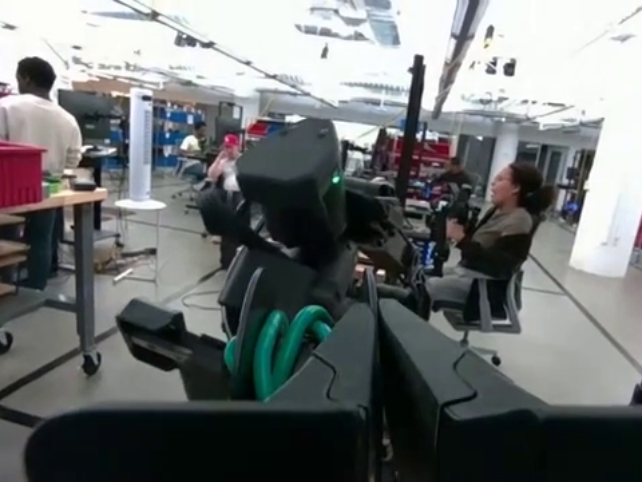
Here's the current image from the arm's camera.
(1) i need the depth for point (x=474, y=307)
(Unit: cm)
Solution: 242.8 cm.
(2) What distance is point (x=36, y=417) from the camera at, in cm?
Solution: 197.1 cm.
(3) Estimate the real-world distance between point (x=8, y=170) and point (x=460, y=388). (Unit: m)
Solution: 1.802 m.
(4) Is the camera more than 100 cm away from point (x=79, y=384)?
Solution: Yes.
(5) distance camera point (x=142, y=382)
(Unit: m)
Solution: 2.342 m.
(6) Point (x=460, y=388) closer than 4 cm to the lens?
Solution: No.
